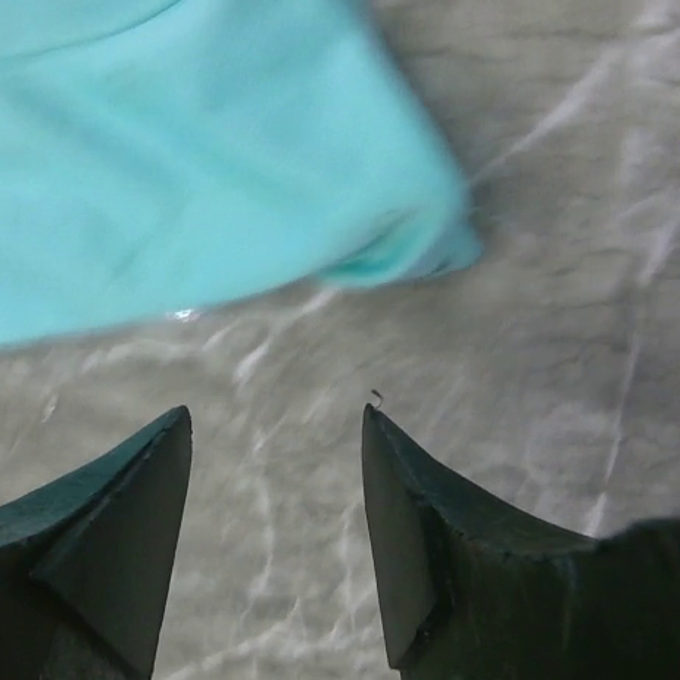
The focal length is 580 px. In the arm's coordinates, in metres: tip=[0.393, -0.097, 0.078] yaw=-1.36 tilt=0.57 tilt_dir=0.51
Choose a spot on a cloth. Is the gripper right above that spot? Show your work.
Cloth: pixel (39, 168)
Where the gripper would land: (316, 340)
Offset right in the image ≈ -0.087 m
Offset up in the image ≈ 0.061 m
Image right, in the arm's axes = (cos(yaw), sin(yaw)) = (cos(-1.36), sin(-1.36)) = (0.209, -0.978)
Image up, in the arm's axes = (-sin(yaw), cos(yaw)) = (0.978, 0.209)
Move = offset right × image right + offset up × image up = -0.087 × (0.209, -0.978) + 0.061 × (0.978, 0.209) = (0.041, 0.098) m
Goal = tip + move = (0.393, -0.097) + (0.041, 0.098) = (0.434, 0.001) m
Distance to move = √(0.041² + 0.098²) = 0.106 m
Lined up (within 0.02 m)? 0.106 ≥ 0.02, so no
